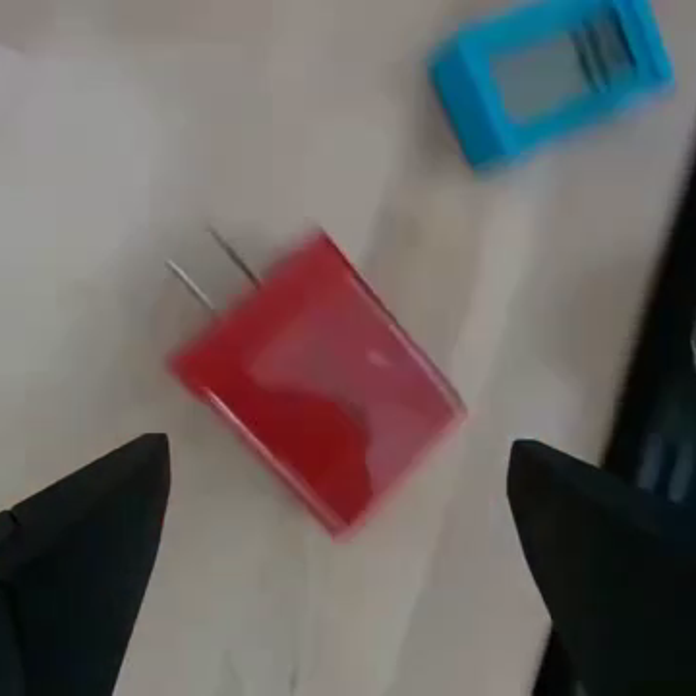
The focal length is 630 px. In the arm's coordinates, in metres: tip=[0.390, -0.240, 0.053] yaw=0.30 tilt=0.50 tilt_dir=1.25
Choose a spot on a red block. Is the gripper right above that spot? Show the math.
Red block: pixel (318, 379)
Spot straight below the gripper: (288, 448)
Gap right in the picture ≈ 0.007 m
Gap up in the picture ≈ 0.015 m
Picture right, in the arm's axes = (cos(yaw), sin(yaw)) = (cos(0.30), sin(0.30)) = (0.955, 0.296)
Picture up, in the arm's axes = (-sin(yaw), cos(yaw)) = (-0.296, 0.955)
Move = gap right × picture right + gap up × picture up = 0.007 × (0.955, 0.296) + 0.015 × (-0.296, 0.955) = (0.002, 0.016) m
New position = tip + move = (0.390, -0.240) + (0.002, 0.016) = (0.392, -0.224) m
Length of the move = √(0.002² + 0.016²) = 0.016 m
Lined up (within 0.02 m)? 0.016 < 0.02, so yes
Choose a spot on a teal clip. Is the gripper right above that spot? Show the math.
Teal clip: pixel (550, 72)
Spot straight below the gripper: (288, 448)
Gap right in the picture ≈ 0.079 m
Gap up in the picture ≈ 0.100 m
Picture right, in the arm's axes = (cos(yaw), sin(yaw)) = (cos(0.30), sin(0.30)) = (0.955, 0.296)
Picture up, in the arm's axes = (-sin(yaw), cos(yaw)) = (-0.296, 0.955)
Move = gap right × picture right + gap up × picture up = 0.079 × (0.955, 0.296) + 0.100 × (-0.296, 0.955) = (0.046, 0.119) m
New position = tip + move = (0.390, -0.240) + (0.046, 0.119) = (0.436, -0.121) m
Length of the move = √(0.046² + 0.119²) = 0.128 m
Lined up (within 0.02 m)? 0.128 ≥ 0.02, so no
